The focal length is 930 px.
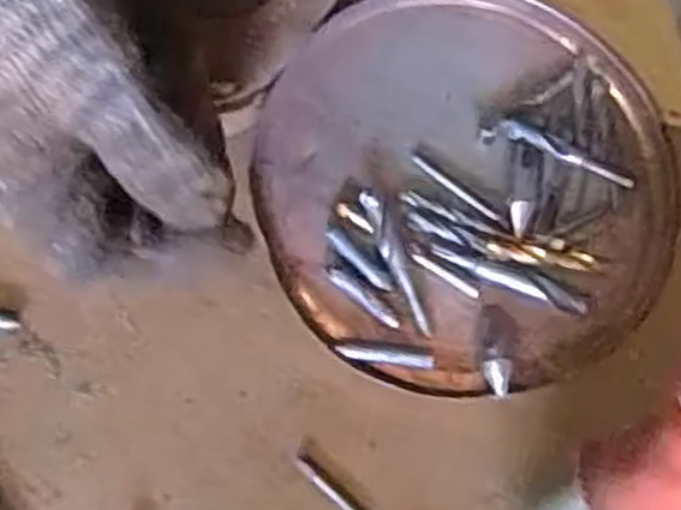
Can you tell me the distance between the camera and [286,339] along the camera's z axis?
44.1 centimetres

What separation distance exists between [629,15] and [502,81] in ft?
0.30

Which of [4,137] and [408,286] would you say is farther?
[408,286]

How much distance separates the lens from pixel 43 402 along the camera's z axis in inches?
17.03

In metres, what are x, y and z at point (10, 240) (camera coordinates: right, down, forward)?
(-0.160, -0.007, 0.453)

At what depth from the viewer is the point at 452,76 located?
474mm

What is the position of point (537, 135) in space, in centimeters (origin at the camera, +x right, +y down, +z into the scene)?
(9.7, -5.9, 45.6)

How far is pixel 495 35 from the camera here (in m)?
0.48

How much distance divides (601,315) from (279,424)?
16.3cm

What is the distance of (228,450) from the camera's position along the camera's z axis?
1.409 feet

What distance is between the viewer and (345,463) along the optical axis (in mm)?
429

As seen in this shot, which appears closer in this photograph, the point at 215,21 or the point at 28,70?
the point at 28,70

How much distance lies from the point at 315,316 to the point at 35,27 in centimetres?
18.7

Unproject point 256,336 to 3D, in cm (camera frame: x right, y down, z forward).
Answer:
(-4.0, 3.9, 44.1)

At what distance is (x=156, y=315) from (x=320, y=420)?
92 millimetres

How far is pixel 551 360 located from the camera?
1.447ft

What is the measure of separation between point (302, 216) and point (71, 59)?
15.9cm

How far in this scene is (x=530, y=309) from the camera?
447mm

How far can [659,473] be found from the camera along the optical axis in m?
0.31
